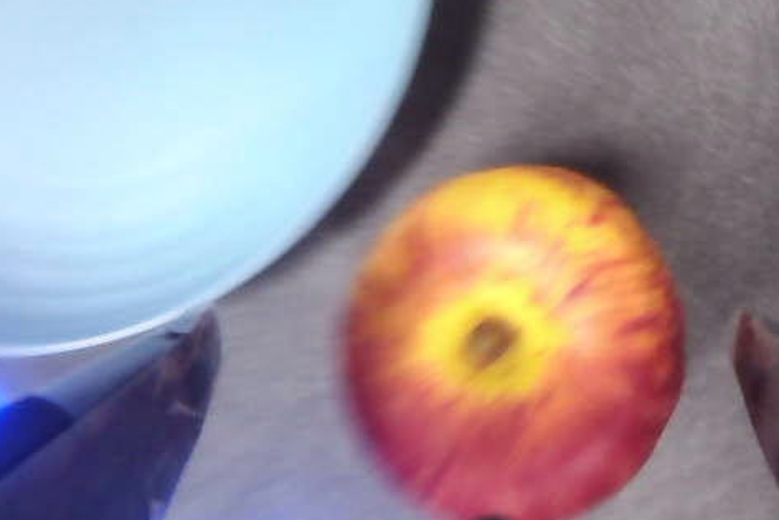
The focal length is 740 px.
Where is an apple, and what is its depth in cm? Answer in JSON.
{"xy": [514, 360], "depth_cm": 13.6}
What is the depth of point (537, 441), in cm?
13.0
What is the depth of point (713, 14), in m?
0.196
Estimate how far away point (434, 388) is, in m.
0.135
